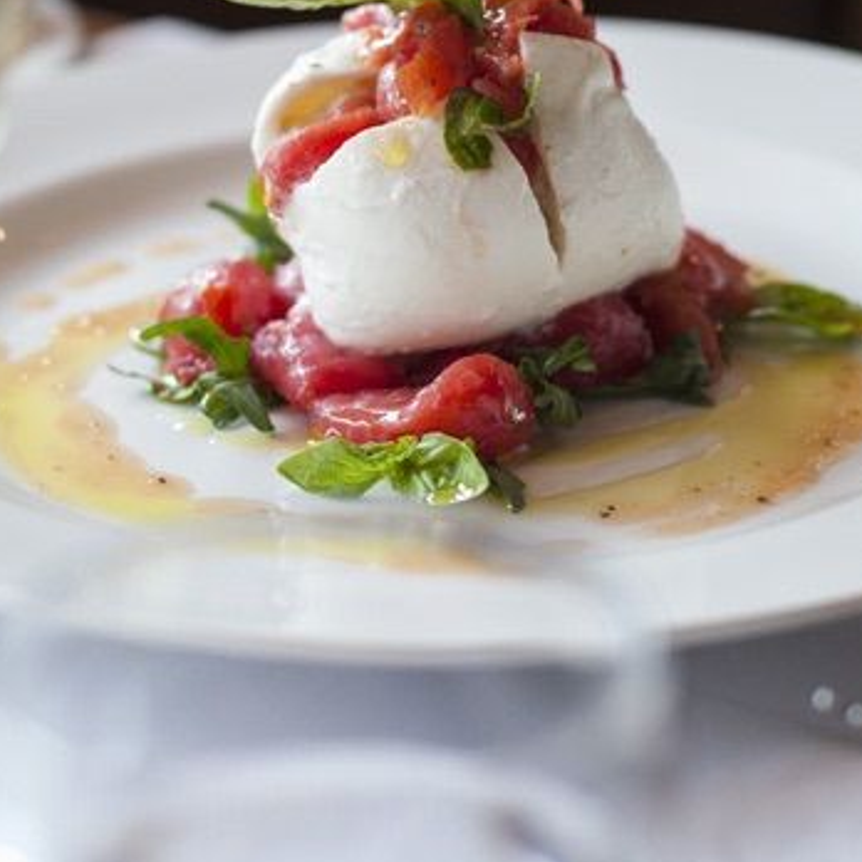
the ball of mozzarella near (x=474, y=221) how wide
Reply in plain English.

I'd say 2.8 inches.

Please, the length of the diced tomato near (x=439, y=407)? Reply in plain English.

I'd guess 1.5 inches.

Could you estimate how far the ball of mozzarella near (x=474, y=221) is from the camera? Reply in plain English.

Close to 29.6 inches.

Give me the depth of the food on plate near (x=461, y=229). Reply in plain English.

29.5 inches, roughly.

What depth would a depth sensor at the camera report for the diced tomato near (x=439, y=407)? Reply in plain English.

Approximately 28.7 inches.

